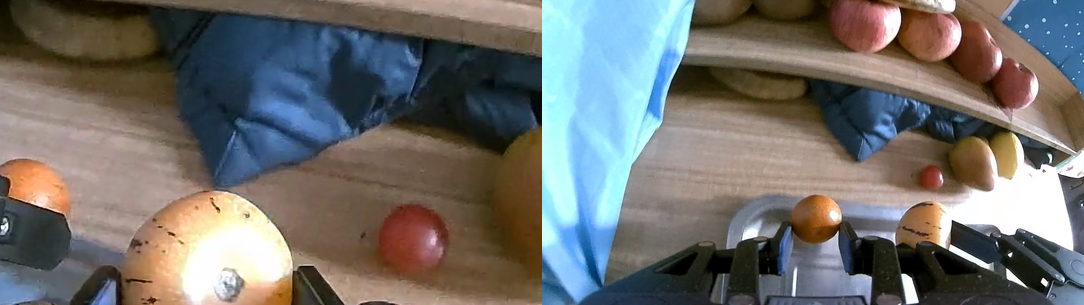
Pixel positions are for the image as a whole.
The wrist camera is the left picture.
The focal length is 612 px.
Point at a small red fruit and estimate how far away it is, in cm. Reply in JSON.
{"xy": [412, 237], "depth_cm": 19.8}
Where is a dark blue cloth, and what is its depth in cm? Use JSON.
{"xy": [281, 95], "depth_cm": 23.8}
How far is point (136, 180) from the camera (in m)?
0.256
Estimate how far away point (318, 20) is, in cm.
22.3
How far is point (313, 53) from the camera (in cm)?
22.9
